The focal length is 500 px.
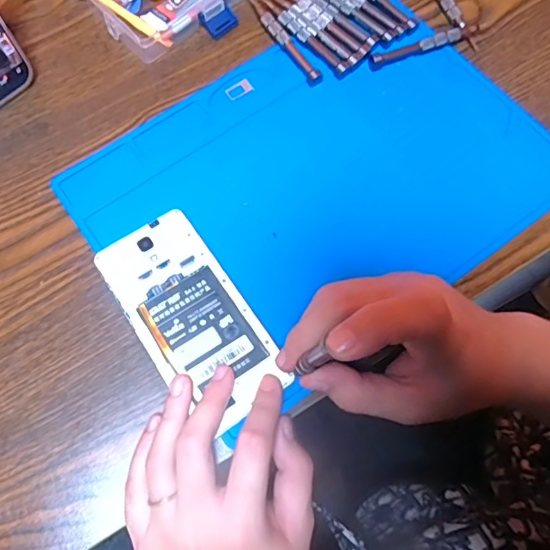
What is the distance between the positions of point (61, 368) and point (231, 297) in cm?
11.9

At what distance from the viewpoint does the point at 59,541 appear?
0.282 m

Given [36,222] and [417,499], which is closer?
[36,222]

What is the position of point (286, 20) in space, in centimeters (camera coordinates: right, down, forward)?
(0.8, -20.8, 40.7)

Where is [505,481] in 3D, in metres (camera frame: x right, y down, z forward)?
(0.186, 0.169, 0.443)

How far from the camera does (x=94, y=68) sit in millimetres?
390

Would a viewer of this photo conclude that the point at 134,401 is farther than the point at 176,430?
Yes

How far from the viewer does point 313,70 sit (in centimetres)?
39.0

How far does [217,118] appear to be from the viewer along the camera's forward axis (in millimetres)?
383

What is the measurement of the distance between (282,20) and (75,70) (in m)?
0.174

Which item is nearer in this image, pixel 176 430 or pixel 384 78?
pixel 176 430

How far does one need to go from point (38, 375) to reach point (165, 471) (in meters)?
0.107

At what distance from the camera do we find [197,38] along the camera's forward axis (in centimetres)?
40.8

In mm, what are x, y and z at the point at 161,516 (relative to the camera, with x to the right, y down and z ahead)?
(-63, 132, 272)

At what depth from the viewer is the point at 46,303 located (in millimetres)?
324

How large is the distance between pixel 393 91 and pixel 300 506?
12.11 inches

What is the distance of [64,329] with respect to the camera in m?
0.320

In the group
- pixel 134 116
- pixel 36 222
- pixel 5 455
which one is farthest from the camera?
pixel 134 116

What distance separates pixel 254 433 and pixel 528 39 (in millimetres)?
386

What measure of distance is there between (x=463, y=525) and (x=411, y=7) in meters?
0.411

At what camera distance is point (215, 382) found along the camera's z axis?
0.980 ft

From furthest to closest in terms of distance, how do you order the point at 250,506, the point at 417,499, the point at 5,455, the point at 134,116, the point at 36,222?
the point at 417,499 → the point at 134,116 → the point at 36,222 → the point at 5,455 → the point at 250,506

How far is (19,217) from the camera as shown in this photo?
344mm
